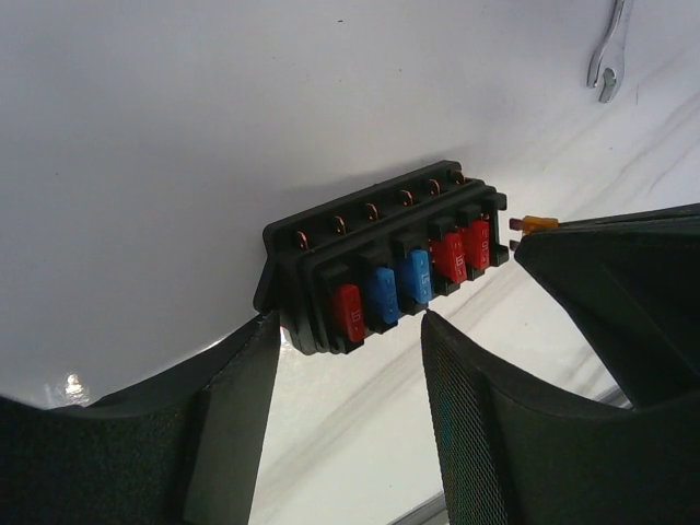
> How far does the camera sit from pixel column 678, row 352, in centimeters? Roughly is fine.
Close to 12 cm.
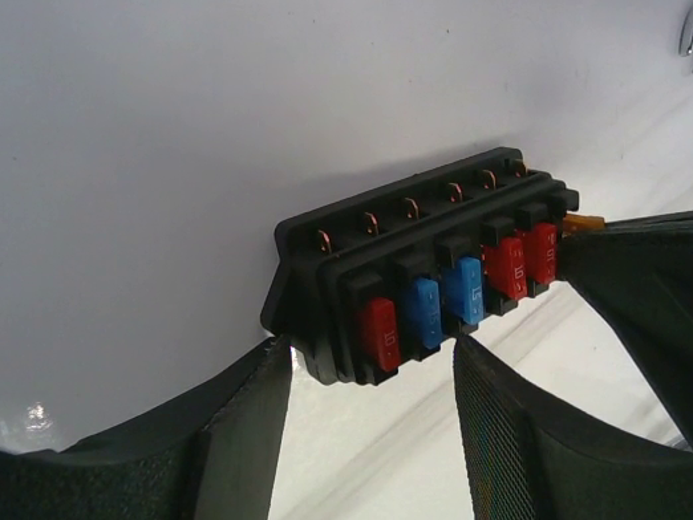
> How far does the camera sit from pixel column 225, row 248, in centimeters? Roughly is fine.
Close to 14 cm.
